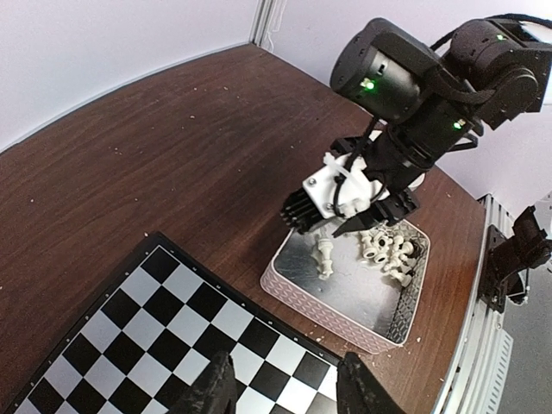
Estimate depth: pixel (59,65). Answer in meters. 0.329 meters
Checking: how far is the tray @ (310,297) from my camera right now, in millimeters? 276 millimeters
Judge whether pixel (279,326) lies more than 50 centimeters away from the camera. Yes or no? No
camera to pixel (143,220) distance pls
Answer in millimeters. 320 millimeters
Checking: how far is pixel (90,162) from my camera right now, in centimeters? 34.1 centimeters
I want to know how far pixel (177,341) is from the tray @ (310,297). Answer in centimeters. 13.7 centimeters
